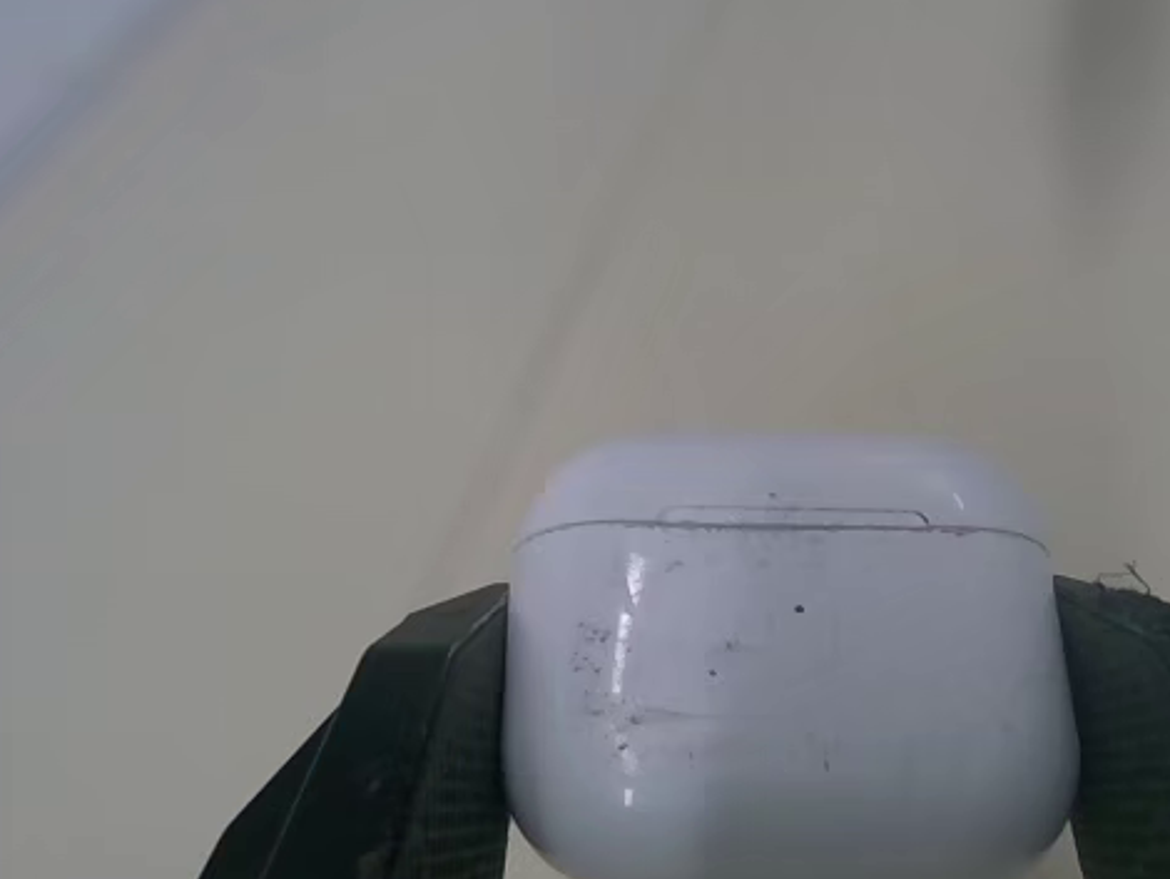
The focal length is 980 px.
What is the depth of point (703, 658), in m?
0.08
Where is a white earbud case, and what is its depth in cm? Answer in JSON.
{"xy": [792, 668], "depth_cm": 7.9}
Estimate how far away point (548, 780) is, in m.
0.08
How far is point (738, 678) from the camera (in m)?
0.08
